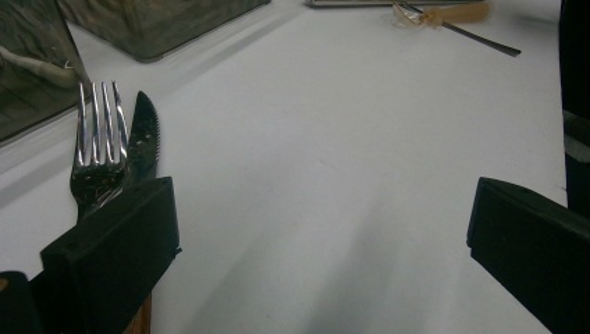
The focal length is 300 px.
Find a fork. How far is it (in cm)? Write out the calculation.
Pixel: (99, 169)
Opposite edges: (76, 149), (126, 154)
Size in pixels = √((126 − 76)² + (154 − 149)²) = 50 px
True size ≈ 2.3 cm
Distance = focal length × true size ÷ size in pixels = 300 × 2.3 ÷ 50 = 13.8 cm
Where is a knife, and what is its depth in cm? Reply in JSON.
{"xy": [142, 148], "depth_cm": 15.3}
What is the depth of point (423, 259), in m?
0.14
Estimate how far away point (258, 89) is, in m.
0.20
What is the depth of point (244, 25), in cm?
24.7
